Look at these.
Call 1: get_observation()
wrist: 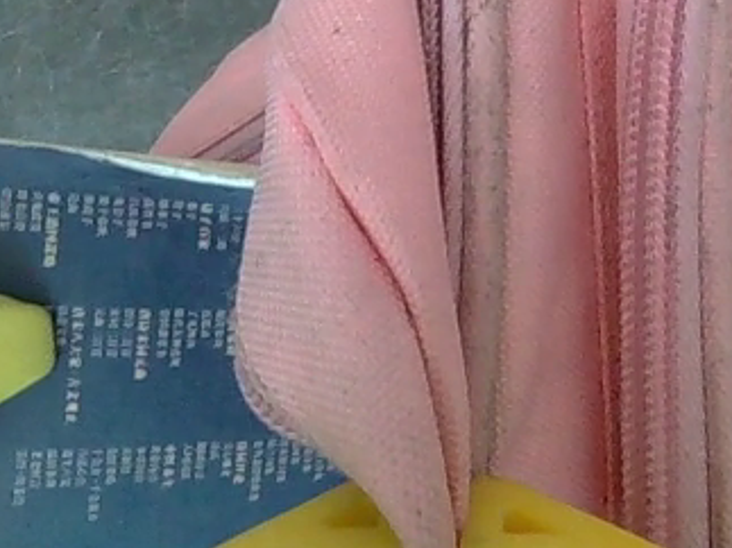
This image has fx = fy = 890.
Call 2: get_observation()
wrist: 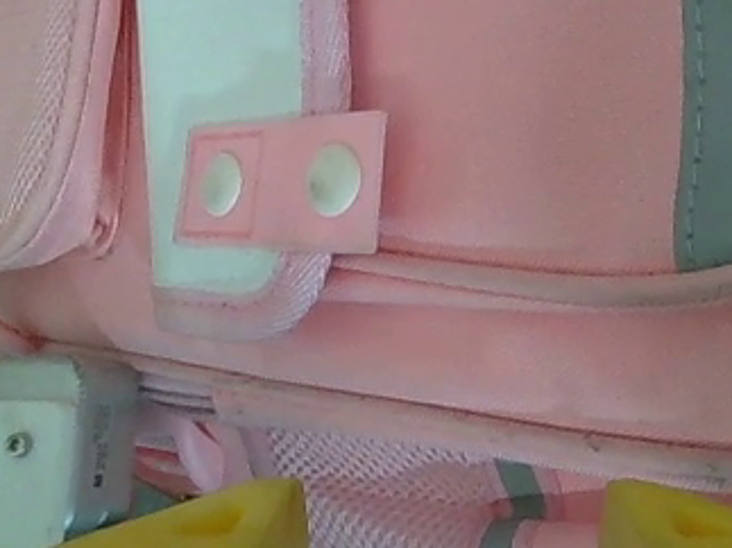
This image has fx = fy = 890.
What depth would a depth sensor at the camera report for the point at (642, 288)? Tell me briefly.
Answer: It's about 5.5 inches away.
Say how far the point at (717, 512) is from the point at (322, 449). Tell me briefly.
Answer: Approximately 5.9 inches.
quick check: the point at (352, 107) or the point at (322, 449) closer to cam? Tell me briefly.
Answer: The point at (352, 107) is nearer the lens.
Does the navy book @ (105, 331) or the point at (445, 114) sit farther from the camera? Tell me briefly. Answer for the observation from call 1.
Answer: I think the navy book @ (105, 331).
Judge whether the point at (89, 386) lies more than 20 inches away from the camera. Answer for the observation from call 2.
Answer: no
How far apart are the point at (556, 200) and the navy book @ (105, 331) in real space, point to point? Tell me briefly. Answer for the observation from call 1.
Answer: Estimated: 5.1 inches.
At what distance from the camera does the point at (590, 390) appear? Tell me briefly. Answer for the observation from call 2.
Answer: The camera is 6.4 inches from the point at (590, 390).
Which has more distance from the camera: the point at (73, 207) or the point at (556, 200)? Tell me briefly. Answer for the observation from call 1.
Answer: the point at (73, 207)
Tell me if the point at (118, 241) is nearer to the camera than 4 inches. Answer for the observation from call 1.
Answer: no
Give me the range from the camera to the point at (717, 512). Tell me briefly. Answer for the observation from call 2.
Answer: It's 3.2 inches away.
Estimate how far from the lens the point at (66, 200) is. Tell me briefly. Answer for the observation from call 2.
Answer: Around 8.5 inches.
